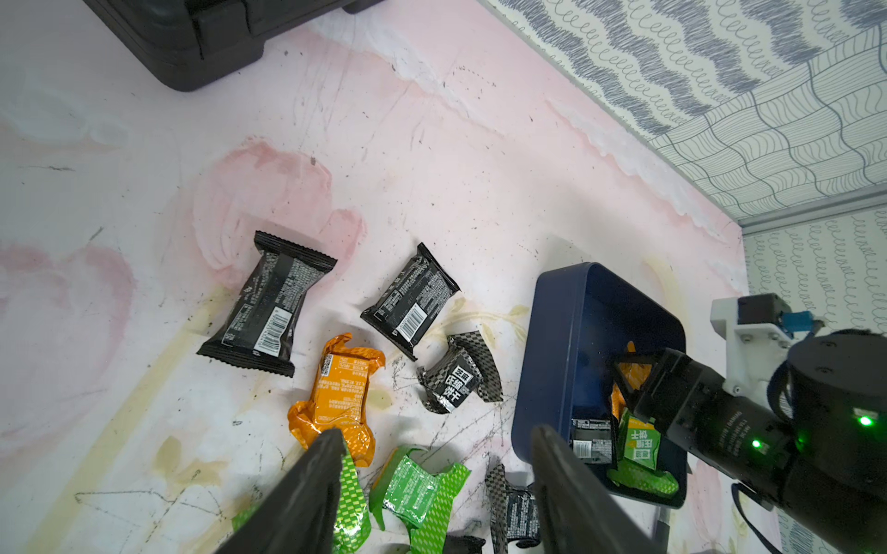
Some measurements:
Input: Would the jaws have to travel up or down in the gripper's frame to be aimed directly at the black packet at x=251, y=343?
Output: You'd move down.
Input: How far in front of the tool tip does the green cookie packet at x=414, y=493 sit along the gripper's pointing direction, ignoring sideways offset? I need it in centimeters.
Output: I'd say 6.7 cm.
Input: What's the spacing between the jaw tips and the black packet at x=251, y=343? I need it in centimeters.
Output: Looks like 14.5 cm.
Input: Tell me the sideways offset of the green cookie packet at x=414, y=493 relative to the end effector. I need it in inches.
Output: It comes to 0.6 in left.
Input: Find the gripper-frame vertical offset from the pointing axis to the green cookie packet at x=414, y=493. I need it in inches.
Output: It's 5.7 in down.
